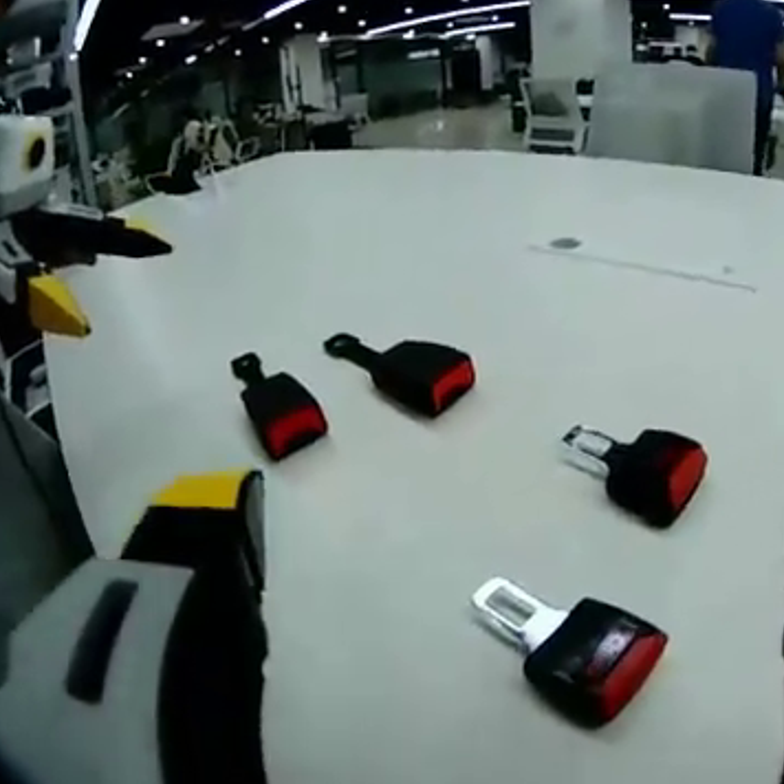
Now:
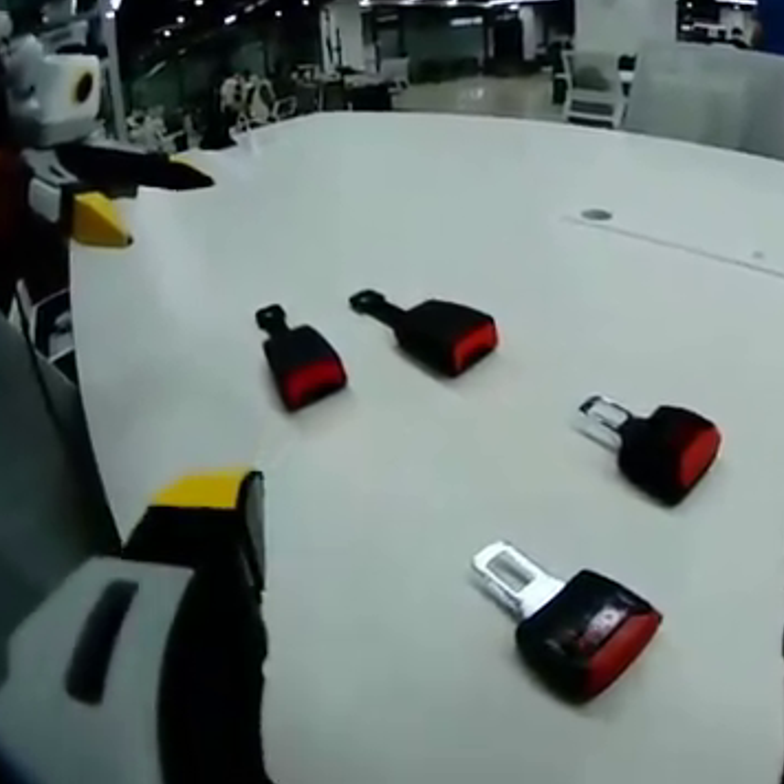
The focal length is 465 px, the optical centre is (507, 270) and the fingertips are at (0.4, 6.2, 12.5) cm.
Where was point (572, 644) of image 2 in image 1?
[580, 672]
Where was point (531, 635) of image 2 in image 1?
[539, 667]
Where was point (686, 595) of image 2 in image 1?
[684, 613]
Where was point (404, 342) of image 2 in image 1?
[381, 384]
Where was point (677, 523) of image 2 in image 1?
[669, 544]
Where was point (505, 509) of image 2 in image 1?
[497, 545]
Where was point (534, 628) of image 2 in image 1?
[541, 660]
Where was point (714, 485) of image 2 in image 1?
[703, 505]
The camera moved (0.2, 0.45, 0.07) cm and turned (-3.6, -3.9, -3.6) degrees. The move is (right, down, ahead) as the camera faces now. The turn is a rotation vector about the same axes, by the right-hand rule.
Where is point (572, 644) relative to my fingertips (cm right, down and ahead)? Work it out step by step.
Same point in image 1: (580, 672)
Lens distortion: too large to triangulate
Depth by eye ~ 13.4 cm
Right of the camera ~ 2.5 cm
Down from the camera ~ 14.3 cm
From the fingertips = (right, down, depth) - fingertips = (2.5, 14.3, 13.4) - (0.4, 6.2, 12.5) = (2.1, 8.1, 0.9) cm
Would closing now pinch that exact spot? no
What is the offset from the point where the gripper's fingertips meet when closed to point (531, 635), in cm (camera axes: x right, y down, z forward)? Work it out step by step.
Same point in image 1: (539, 667)
Lens distortion: too large to triangulate
Depth by eye ~ 14.1 cm
Right of the camera ~ 1.0 cm
Down from the camera ~ 14.3 cm
From the fingertips = (right, down, depth) - fingertips = (1.0, 14.3, 14.1) - (0.4, 6.2, 12.5) = (0.6, 8.1, 1.6) cm
Would closing now pinch that exact spot? no
